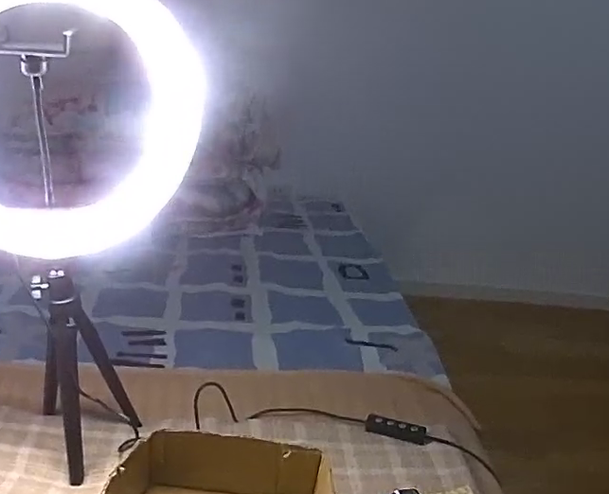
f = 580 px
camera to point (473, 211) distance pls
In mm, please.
1877 millimeters

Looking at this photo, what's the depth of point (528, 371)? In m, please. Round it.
1.53 meters

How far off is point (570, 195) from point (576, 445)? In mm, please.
963 millimeters

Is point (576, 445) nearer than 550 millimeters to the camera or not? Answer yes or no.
No

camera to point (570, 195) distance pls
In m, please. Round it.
1.88 meters

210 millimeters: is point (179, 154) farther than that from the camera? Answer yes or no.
Yes

